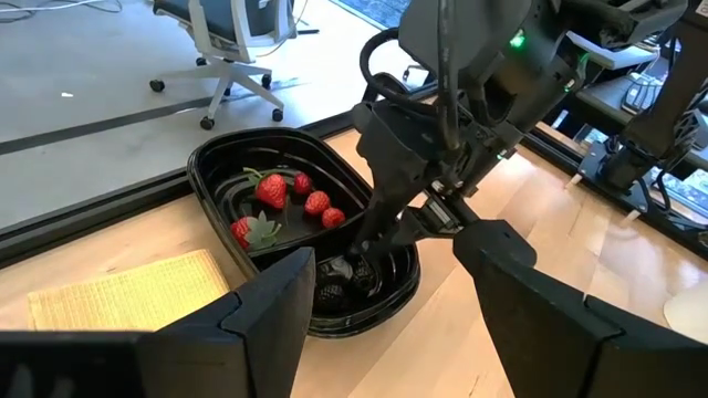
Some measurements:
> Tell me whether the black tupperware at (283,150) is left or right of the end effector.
Left!
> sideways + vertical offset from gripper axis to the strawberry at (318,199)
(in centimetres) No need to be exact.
Go 5 centimetres to the left and 7 centimetres down.
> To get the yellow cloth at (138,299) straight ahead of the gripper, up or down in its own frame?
It's down.
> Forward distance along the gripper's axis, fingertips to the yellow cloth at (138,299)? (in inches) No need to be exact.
Estimated 4 inches.
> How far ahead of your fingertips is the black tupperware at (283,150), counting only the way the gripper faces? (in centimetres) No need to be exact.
Around 30 centimetres to go.
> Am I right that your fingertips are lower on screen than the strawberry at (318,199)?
Yes.
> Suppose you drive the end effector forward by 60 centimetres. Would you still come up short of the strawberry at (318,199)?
no
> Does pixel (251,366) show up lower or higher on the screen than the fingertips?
In the picture, pixel (251,366) appears lower than the fingertips.
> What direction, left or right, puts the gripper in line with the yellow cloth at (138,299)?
My answer: left.
